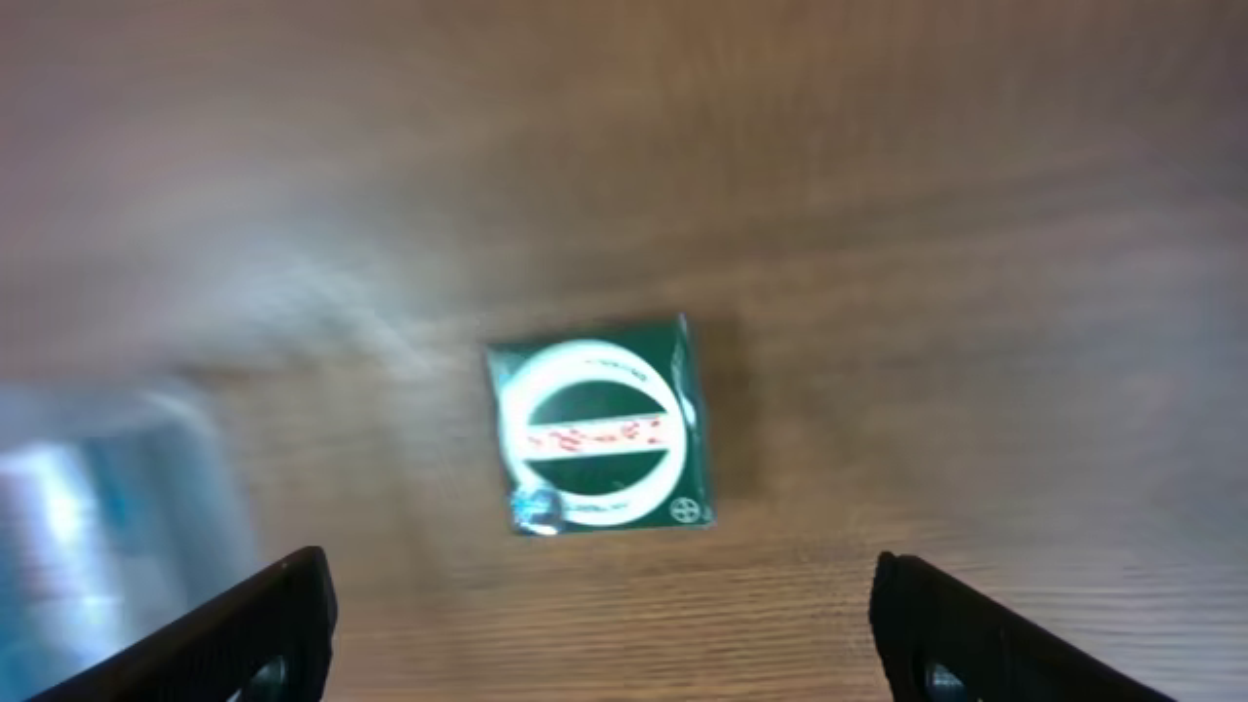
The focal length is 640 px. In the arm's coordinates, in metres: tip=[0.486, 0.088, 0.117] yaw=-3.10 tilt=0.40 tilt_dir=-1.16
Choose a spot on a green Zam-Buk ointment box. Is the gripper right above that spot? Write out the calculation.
Green Zam-Buk ointment box: at (595, 389)
Spot straight below the gripper: (668, 447)
Gap right in the image ≈ -0.022 m
Gap up in the image ≈ 0.017 m
Image right, in the arm's axes = (cos(yaw), sin(yaw)) = (cos(-3.10), sin(-3.10)) = (-0.999, -0.042)
Image up, in the arm's axes = (-sin(yaw), cos(yaw)) = (0.042, -0.999)
Move = gap right × image right + gap up × image up = -0.022 × (-0.999, -0.042) + 0.017 × (0.042, -0.999) = (0.023, -0.016) m
New position = tip + move = (0.486, 0.088) + (0.023, -0.016) = (0.509, 0.072) m
Distance to move = √(0.023² + (-0.016)²) = 0.028 m
Lined up (within 0.02 m)? 0.028 ≥ 0.02, so no
